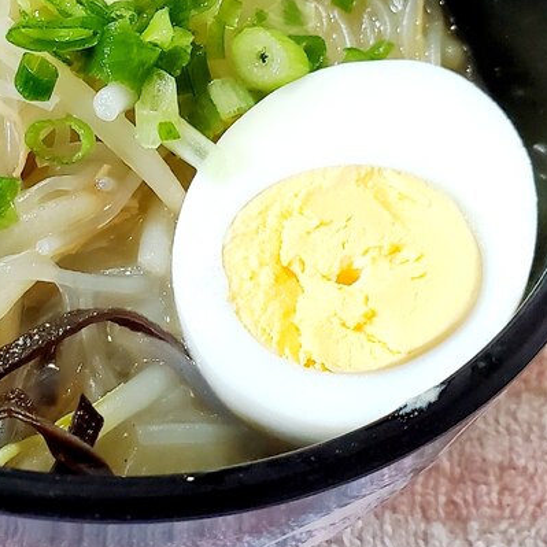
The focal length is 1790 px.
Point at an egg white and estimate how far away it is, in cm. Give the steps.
Position in the image: (354, 135)
Edges: (220, 395), (472, 85)
Size in the image = √((472 - 220)² + (395 - 85)²) = 400 px
Actual size ≈ 5.1 cm
Depth = focal length × actual size / size in the image = 1790 × 5.1 / 400 = 22.8 cm
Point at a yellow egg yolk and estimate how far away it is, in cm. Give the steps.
Position in the image: (350, 268)
Edges: (224, 268), (479, 265)
Size in the image = √((479 - 224)² + (268 - 265)²) = 255 px
Actual size ≈ 3.1 cm
Depth = focal length × actual size / size in the image = 1790 × 3.1 / 255 = 21.8 cm
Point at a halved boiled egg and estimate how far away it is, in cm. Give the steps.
Position in the image: (354, 244)
Edges: (220, 395), (485, 96)
Size in the image = √((485 - 220)² + (395 - 96)²) = 400 px
Actual size ≈ 5.0 cm
Depth = focal length × actual size / size in the image = 1790 × 5.0 / 400 = 22.4 cm
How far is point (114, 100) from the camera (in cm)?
23.2
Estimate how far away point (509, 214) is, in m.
0.226
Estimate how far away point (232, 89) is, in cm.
24.1
